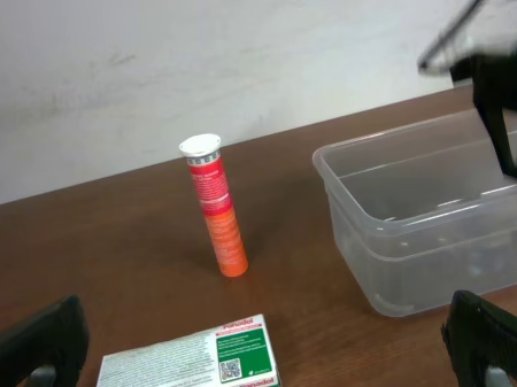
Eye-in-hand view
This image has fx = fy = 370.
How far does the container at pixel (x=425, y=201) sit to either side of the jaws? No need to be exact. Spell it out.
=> right by six inches
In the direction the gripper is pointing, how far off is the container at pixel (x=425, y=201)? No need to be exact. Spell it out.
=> eleven inches
